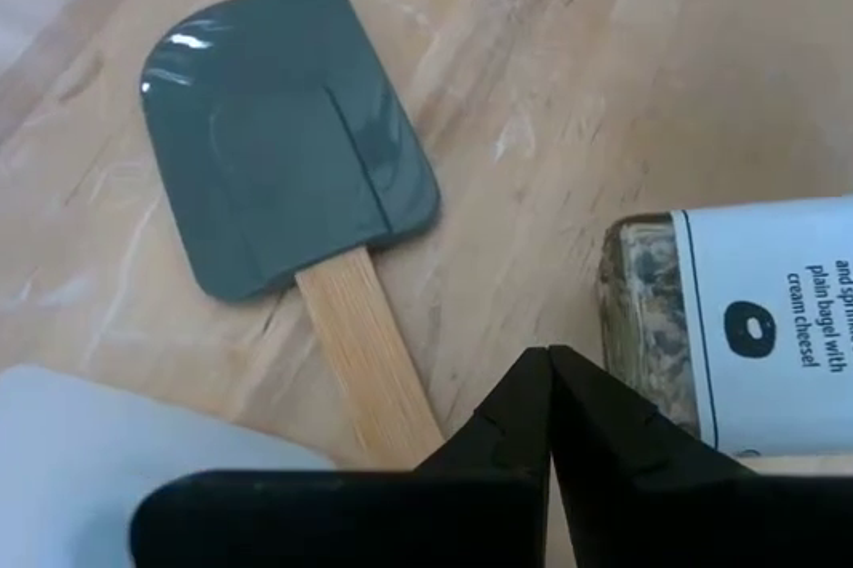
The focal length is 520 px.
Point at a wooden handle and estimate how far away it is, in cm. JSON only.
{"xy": [368, 357], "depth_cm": 12.5}
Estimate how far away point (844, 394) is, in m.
0.088
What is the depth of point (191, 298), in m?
0.132
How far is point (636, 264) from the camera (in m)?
0.094
